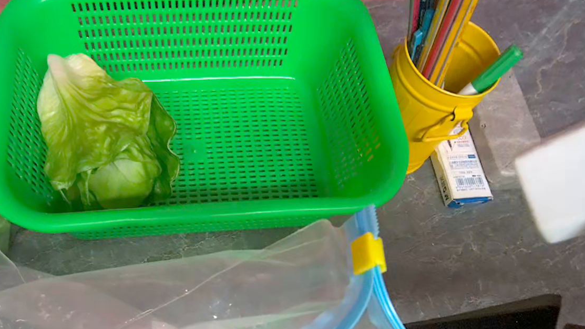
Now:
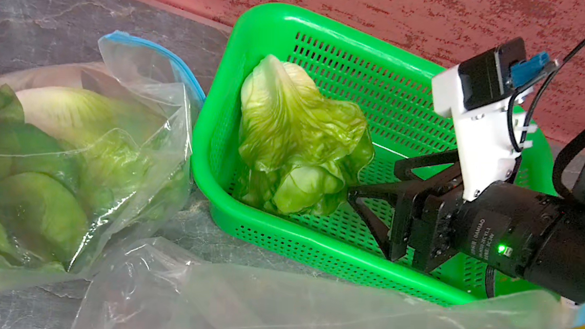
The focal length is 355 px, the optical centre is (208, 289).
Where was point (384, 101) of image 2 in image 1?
[195, 32]
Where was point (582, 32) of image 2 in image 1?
out of view
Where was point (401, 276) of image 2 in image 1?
[228, 212]
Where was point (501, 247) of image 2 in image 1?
moved
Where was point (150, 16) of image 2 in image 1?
out of view
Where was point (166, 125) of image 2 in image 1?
out of view
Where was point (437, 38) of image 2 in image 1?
out of view
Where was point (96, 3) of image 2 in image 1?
out of view
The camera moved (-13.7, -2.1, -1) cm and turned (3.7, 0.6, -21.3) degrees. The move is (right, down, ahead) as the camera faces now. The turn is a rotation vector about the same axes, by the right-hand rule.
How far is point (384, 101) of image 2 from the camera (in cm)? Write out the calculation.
Same point in image 1: (195, 32)
Lens distortion: small, but non-square pixels can throw off triangulation
Estimated depth ≈ 43.1 cm
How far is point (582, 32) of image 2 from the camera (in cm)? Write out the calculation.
Same point in image 1: out of view, so can't triangulate
Estimated depth ≈ 44.5 cm
